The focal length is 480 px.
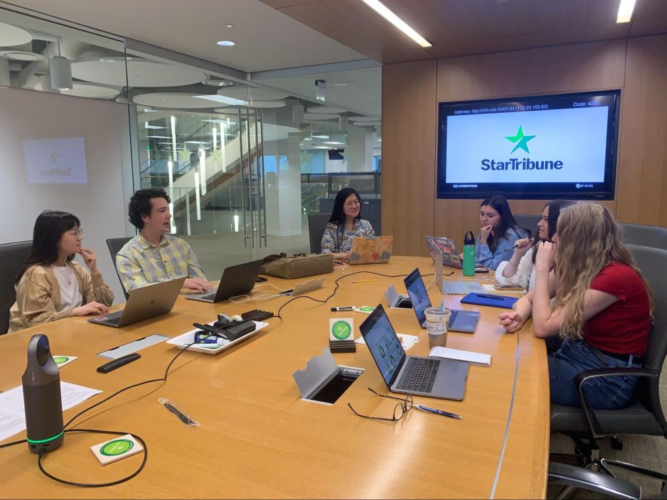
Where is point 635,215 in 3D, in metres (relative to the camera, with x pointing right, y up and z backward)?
(2.66, 0.31, -4.27)

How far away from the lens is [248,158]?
644 centimetres

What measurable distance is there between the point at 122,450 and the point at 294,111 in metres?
6.40

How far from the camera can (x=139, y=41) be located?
488cm

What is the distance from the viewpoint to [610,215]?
204 cm

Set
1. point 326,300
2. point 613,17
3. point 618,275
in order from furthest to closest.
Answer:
point 613,17 → point 326,300 → point 618,275

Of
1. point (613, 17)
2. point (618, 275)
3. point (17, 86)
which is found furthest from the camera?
point (17, 86)

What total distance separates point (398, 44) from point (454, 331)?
10.4 ft

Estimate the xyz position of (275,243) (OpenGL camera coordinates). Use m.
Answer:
(-0.85, 0.09, -7.11)

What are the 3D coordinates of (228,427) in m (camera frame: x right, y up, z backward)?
(-0.27, -0.46, -1.25)

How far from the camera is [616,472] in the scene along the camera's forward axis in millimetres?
2227

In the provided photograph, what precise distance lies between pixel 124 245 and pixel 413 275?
6.08ft

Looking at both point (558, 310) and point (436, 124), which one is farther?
point (436, 124)

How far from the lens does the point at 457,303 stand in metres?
2.48

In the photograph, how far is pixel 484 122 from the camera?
473 centimetres

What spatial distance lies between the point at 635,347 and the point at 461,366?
2.69 ft

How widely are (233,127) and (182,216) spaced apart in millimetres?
1347

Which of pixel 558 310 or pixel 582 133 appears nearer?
pixel 558 310

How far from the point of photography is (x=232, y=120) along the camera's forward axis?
20.4 ft

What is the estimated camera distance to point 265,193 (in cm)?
664

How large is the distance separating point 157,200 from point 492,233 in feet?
7.57

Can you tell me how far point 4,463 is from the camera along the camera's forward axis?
3.60ft
